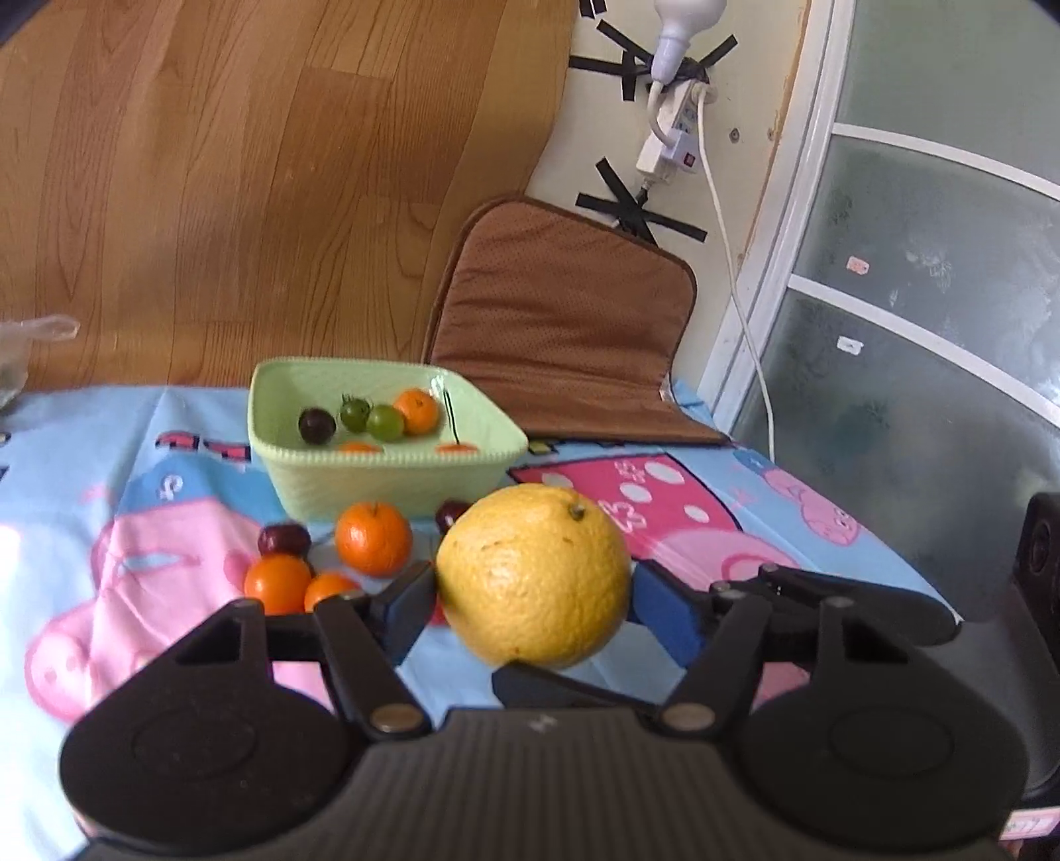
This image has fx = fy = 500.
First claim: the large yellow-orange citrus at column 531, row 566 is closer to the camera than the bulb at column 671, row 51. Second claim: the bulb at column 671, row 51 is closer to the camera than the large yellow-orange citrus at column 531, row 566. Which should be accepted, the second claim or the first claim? the first claim
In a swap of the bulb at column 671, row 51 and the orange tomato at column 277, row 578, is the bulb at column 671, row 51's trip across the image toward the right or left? left
